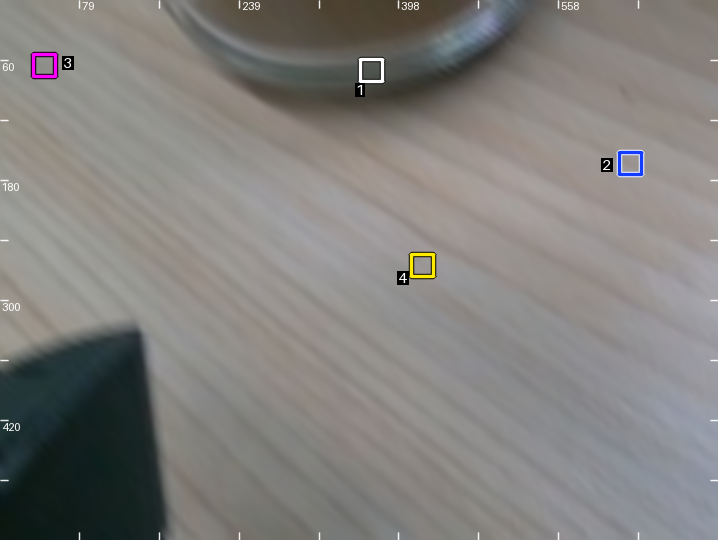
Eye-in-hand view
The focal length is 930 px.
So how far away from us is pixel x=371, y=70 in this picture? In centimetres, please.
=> Approx. 16.7 cm
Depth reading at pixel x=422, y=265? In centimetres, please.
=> Approx. 14.7 cm
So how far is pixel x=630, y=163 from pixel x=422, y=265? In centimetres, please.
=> Approx. 4.0 cm
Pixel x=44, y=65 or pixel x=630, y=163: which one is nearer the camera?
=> Pixel x=630, y=163
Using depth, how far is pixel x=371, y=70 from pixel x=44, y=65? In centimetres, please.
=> Approx. 6.2 cm
